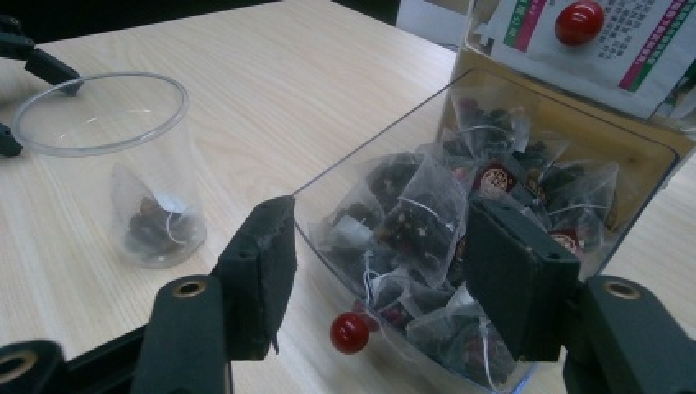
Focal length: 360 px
To approach the cup, should a gripper at the image's centre head left or right in the picture?
left
Taking x to grow rightward, would the offset dx = x_centre - x_object for the cup be positive or negative?
positive
